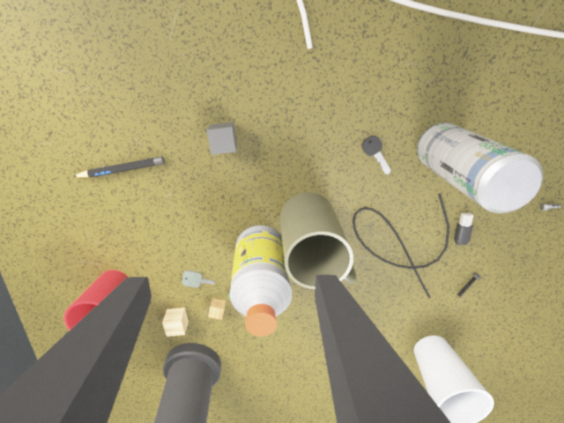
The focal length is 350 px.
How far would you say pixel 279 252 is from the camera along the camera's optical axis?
1.340 feet

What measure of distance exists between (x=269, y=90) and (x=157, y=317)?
0.363 meters

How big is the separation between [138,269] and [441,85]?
1.441 ft

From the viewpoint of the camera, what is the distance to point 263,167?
0.417m

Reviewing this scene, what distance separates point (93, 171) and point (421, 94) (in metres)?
0.385

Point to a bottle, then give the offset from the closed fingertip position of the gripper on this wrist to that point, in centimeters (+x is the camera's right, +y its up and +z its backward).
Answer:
(260,278), offset (-0.7, -4.6, -24.6)

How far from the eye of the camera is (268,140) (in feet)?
1.323

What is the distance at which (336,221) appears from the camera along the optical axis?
15.05 inches

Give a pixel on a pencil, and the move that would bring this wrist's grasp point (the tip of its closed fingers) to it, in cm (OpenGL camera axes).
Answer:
(122,167), offset (-17.1, 7.5, -28.6)

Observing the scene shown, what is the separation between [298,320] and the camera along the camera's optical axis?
0.524m

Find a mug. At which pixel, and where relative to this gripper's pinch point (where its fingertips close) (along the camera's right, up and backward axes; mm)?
(316, 248), offset (59, -23, -327)

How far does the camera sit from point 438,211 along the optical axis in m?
0.457

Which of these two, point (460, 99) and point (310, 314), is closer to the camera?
point (460, 99)

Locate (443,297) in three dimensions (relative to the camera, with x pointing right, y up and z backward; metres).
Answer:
(0.236, -0.126, -0.519)

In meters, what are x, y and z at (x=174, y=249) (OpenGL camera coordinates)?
(-0.145, -0.052, -0.460)

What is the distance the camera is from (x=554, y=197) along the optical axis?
45.7 cm

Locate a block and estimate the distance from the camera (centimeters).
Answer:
[222,137], 37.1 centimeters

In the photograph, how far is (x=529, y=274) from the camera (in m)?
0.508

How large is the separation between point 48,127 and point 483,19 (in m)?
0.478

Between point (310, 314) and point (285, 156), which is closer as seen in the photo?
point (285, 156)

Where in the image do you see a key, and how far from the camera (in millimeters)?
(374, 151), 413 millimeters

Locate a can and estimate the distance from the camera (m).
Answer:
[481, 167], 0.300 m
